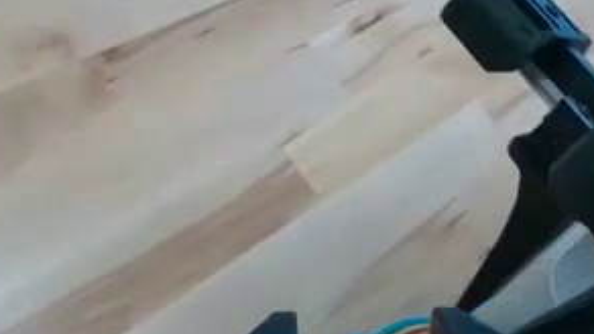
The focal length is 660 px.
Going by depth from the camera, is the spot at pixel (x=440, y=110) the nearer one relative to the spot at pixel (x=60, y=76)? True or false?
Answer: false
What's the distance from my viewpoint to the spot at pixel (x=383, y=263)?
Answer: The z-distance from the camera to the spot at pixel (x=383, y=263) is 0.365 m.
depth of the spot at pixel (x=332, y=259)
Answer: The spot at pixel (x=332, y=259) lies at roughly 0.354 m from the camera.
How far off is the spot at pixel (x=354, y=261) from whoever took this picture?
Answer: From where the picture was taken, the spot at pixel (x=354, y=261) is about 0.358 m away.
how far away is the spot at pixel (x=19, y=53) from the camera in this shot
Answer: Judging by eye, the spot at pixel (x=19, y=53) is 0.341 m from the camera.
